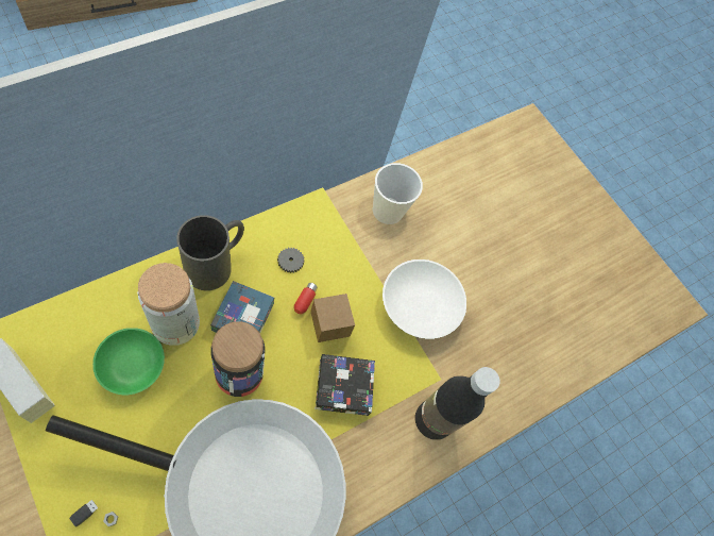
Could you estimate how far the block at (15,381) is from the camera?
=> About 81.2 centimeters from the camera.
Could you estimate how far the gear at (290,264) is from the camera?
=> About 100.2 centimeters from the camera.
Could you estimate how far the box at (345,385) is from the camera?
=> About 91.0 centimeters from the camera.
